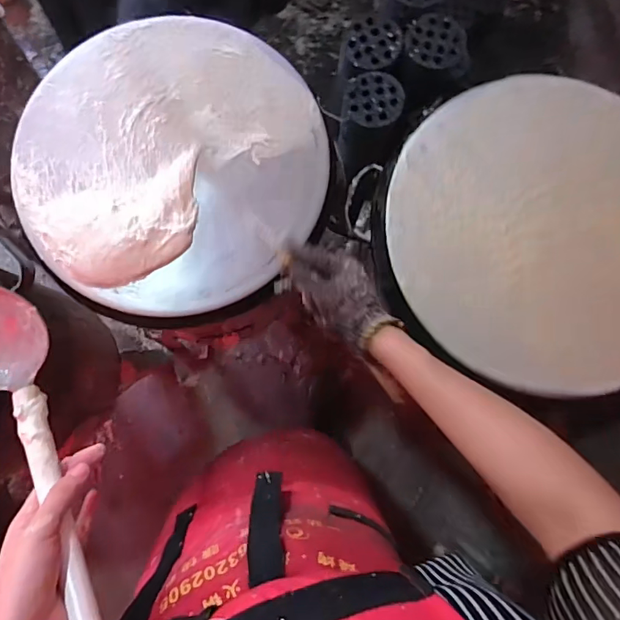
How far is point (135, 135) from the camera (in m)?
0.547
